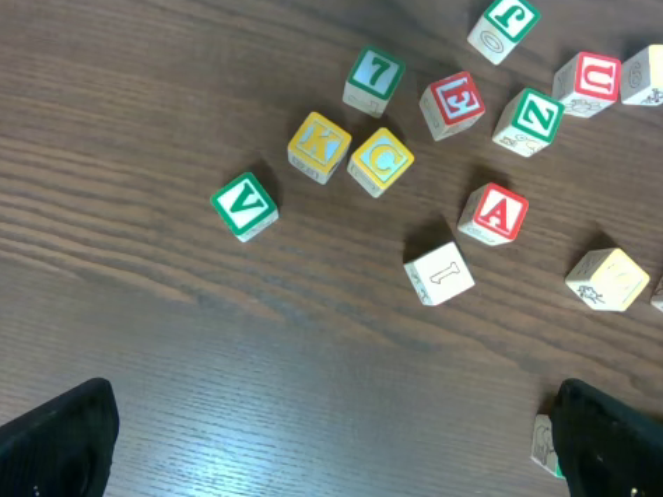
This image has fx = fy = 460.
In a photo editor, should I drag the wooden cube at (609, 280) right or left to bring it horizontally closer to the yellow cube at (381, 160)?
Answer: left
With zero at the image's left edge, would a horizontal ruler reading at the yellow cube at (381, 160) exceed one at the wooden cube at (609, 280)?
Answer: no
